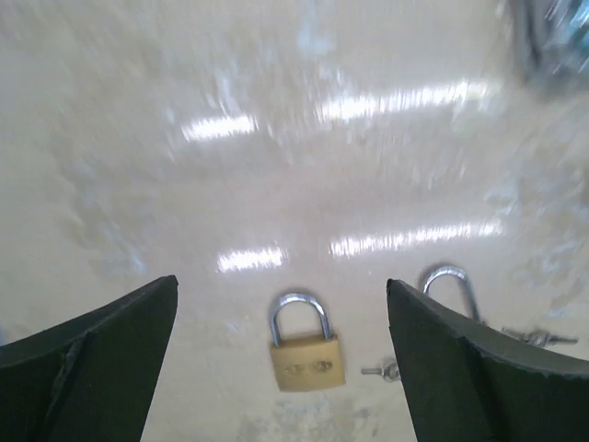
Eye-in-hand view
1. How wide is the brass padlock where the fingers would close on it (millimeters)? Tell me briefly.
65mm wide.
2. how long is the brass padlock actually, not in the image
Use millimeters. Tell me briefly.
Estimated 97mm.
3. Along the viewing direction, how far away is the brass padlock (millimeters)? Tell me briefly.
346mm.
